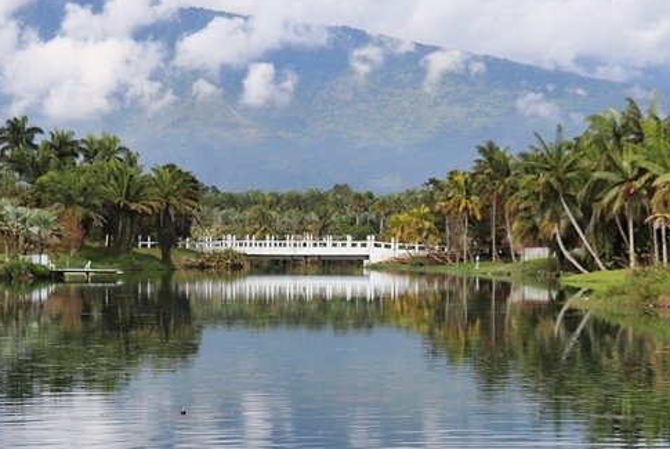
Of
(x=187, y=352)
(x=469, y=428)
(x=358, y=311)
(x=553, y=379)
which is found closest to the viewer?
(x=469, y=428)

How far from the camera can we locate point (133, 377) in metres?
30.2

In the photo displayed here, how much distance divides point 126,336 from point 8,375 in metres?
12.3

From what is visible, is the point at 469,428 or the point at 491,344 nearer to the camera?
the point at 469,428

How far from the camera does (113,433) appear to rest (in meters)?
21.9

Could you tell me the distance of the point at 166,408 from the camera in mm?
25039

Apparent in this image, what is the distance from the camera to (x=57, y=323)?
4766cm

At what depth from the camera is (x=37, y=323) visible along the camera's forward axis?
47.4 m

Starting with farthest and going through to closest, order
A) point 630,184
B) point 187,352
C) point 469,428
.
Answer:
point 630,184 → point 187,352 → point 469,428

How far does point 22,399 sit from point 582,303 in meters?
39.3

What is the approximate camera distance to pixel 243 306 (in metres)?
63.2

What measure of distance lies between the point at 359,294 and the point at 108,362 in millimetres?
43398

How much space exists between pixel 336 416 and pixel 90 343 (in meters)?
17.0

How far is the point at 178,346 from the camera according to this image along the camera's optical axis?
39.4 m

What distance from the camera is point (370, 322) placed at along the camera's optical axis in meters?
51.0

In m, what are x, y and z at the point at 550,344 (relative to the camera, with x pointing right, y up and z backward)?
(6.33, -3.53, -39.32)

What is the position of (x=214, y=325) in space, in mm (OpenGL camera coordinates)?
(-4372, -3669, -48784)

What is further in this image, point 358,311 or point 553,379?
point 358,311

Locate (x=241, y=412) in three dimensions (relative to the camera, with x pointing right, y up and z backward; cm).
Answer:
(-173, -346, -2462)

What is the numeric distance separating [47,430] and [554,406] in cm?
937

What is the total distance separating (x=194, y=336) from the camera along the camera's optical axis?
43284 millimetres

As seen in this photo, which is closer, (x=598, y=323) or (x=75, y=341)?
(x=75, y=341)

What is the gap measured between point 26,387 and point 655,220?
5442 cm
